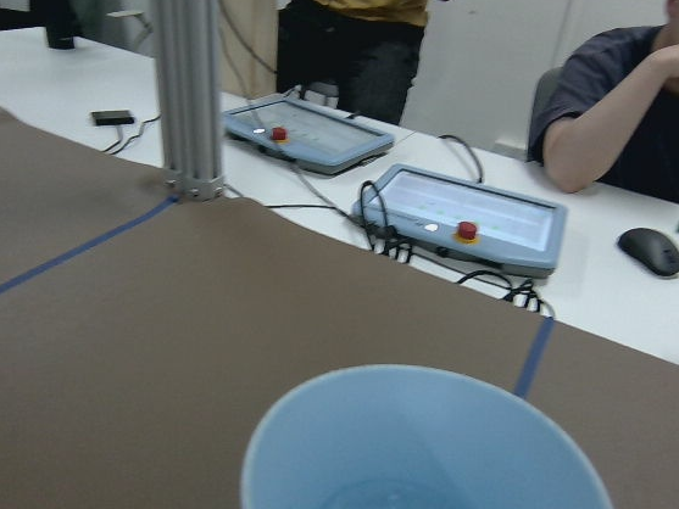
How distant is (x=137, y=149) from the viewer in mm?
987

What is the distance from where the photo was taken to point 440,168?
1.058m

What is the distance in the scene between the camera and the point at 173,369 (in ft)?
1.342

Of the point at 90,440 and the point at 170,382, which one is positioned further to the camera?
the point at 170,382

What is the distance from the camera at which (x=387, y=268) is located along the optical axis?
0.553 m

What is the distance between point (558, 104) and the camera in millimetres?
1082

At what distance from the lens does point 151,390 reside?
39.1cm

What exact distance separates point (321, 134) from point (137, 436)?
2.677ft

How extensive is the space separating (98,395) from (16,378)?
59 millimetres

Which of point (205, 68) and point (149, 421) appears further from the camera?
point (205, 68)

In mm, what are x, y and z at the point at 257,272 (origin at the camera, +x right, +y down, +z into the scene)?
(-76, 17, 524)

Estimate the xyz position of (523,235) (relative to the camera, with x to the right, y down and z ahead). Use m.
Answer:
(0.262, -0.027, 0.796)

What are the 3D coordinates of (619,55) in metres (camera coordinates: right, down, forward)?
(0.544, -0.387, 1.086)

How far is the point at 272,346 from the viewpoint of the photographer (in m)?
0.441

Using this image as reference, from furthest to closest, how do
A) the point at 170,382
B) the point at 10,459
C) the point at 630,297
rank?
1. the point at 630,297
2. the point at 170,382
3. the point at 10,459

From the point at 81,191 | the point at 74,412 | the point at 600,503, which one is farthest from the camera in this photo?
the point at 81,191

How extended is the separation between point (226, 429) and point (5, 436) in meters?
0.133

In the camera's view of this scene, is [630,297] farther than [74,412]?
Yes

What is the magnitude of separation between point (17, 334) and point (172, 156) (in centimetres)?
25.8

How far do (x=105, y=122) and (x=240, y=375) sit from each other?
0.823m

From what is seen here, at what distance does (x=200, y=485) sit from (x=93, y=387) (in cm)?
11.2

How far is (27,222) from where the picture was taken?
0.556 m

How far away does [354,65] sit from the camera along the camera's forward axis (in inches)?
55.91
